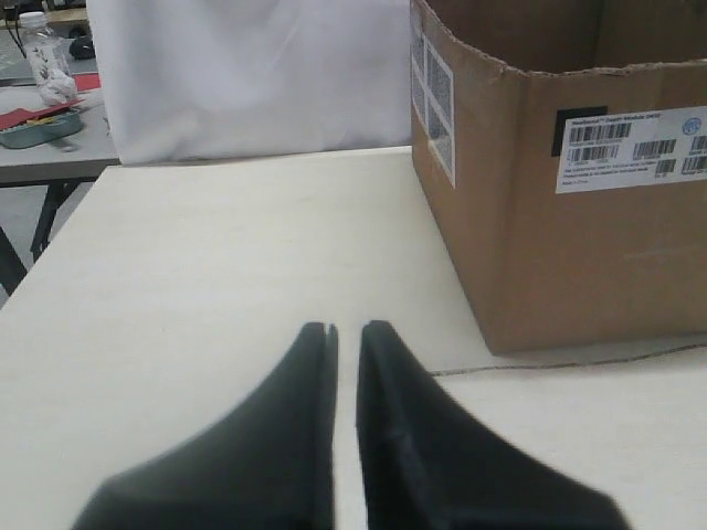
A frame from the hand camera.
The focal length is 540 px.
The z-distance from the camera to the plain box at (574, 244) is 319 millimeters.
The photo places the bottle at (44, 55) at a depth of 964 millimeters.
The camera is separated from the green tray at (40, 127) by 776 millimeters.
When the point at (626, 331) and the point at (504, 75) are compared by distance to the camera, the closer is the point at (504, 75).
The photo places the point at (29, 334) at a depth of 420 millimeters.
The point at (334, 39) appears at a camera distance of 605 millimeters.
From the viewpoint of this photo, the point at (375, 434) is 71 millimeters away.
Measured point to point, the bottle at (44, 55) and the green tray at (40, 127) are 268 millimeters apart.
